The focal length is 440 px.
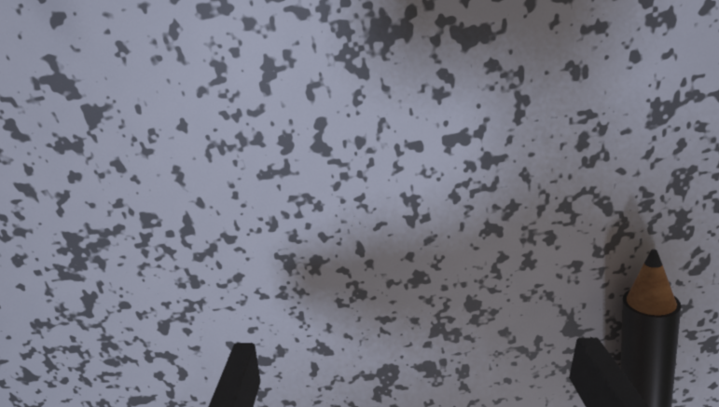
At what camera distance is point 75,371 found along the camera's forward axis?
166 mm

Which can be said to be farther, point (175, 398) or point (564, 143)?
point (175, 398)

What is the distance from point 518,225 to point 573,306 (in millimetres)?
41

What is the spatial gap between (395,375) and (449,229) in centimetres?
6.6

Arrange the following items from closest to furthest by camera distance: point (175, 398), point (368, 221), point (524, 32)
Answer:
1. point (524, 32)
2. point (368, 221)
3. point (175, 398)

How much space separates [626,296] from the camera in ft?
0.506

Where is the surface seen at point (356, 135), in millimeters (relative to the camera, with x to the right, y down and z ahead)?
(-1, -21, 133)

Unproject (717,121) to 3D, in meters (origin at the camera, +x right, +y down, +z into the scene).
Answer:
(0.110, -0.025, 0.134)

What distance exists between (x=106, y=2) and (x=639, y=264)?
186 mm

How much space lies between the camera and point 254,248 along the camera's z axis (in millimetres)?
148

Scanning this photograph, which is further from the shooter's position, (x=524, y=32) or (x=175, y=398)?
(x=175, y=398)

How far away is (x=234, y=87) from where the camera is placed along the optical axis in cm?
12.7

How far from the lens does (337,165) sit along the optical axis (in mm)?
137

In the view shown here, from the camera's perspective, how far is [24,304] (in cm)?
15.4

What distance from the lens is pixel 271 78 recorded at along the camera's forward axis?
4.98 inches

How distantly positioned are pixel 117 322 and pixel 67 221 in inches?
1.62

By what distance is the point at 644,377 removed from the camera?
15.4 centimetres
